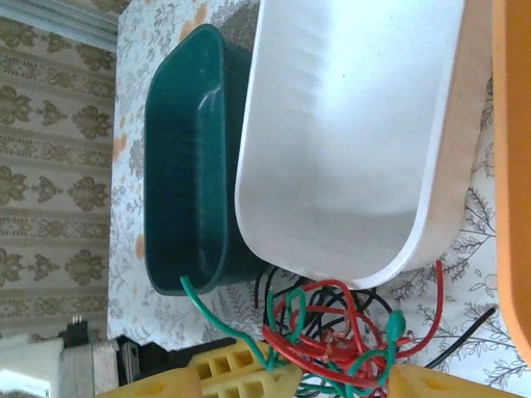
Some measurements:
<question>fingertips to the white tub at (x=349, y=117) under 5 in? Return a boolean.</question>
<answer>False</answer>
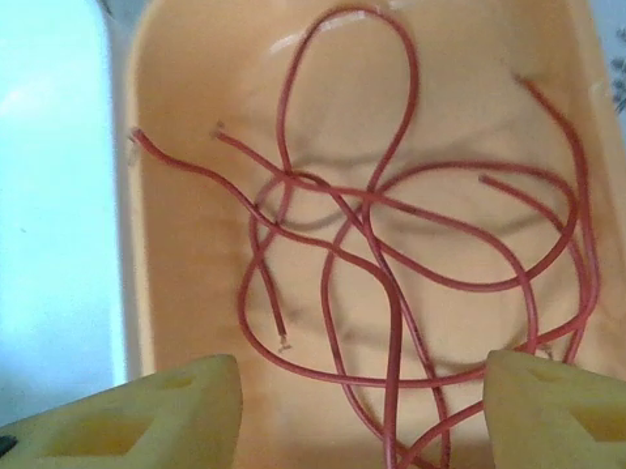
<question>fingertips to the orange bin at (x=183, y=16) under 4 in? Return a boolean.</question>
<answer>False</answer>
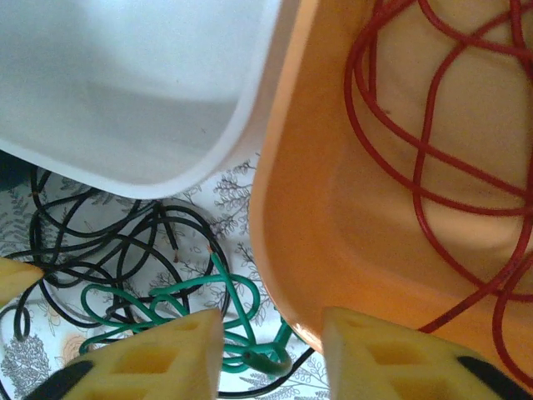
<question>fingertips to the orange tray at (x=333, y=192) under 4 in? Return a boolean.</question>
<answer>True</answer>
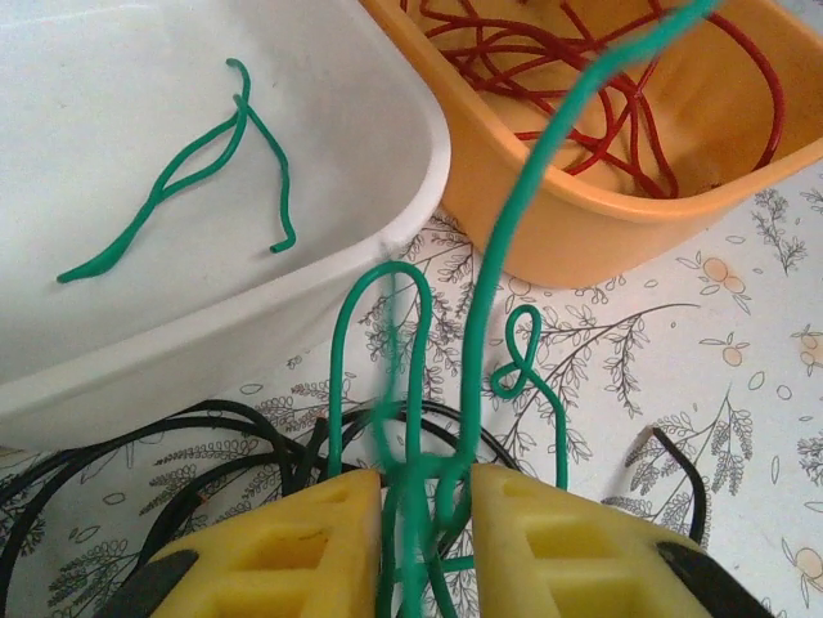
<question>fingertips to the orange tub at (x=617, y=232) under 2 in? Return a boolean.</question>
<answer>False</answer>
